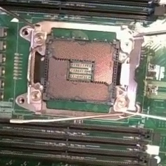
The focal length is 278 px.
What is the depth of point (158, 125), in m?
0.231
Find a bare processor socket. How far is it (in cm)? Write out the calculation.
Location: (79, 71)
Opposite edges: (29, 66), (134, 73)
Size in the image = √((134 − 29)² + (73 − 66)²) = 105 px
True size ≈ 8.5 cm
Distance = focal length × true size ÷ size in the image = 278 × 8.5 ÷ 105 = 22.5 cm
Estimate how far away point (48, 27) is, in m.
0.223
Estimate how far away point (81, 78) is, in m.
0.227
